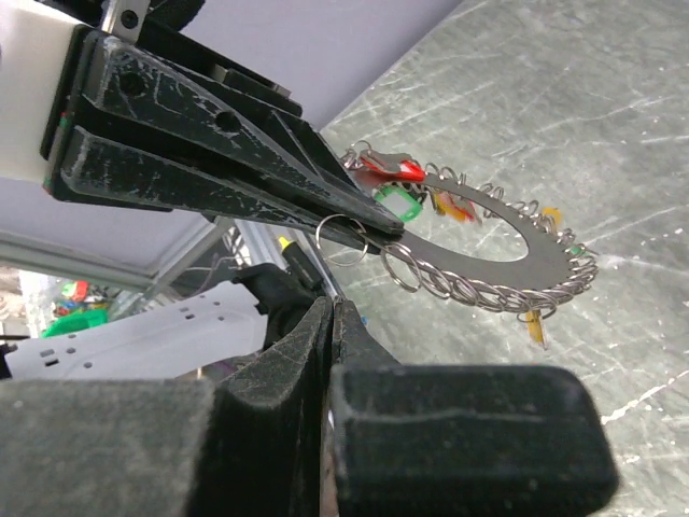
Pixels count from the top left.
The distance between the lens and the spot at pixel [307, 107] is 0.638 m.
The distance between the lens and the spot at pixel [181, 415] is 0.035 m.
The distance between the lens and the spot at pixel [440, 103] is 0.559 m.
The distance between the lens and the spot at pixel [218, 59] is 0.180 m.
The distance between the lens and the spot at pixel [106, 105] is 0.134 m.
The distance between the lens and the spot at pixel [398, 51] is 0.629 m.
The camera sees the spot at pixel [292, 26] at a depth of 0.533 m.
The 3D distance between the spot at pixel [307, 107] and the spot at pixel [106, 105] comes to 0.534 m.
